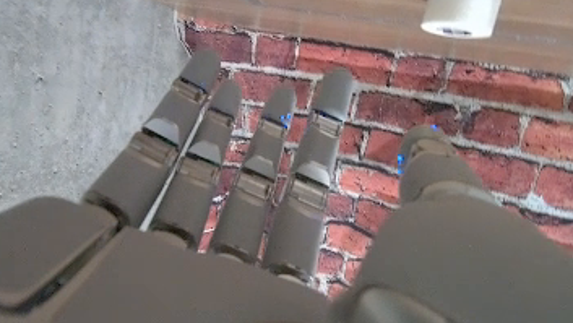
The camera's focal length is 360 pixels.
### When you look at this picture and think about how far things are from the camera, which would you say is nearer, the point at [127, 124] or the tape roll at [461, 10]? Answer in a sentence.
The tape roll at [461, 10] sits closer.

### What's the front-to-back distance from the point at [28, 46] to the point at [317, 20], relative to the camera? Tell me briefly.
11.0 cm more distance.

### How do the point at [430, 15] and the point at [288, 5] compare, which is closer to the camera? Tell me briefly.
Looks like the point at [430, 15].

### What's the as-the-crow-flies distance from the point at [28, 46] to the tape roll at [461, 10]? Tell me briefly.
About 45.9 cm, straight-line.

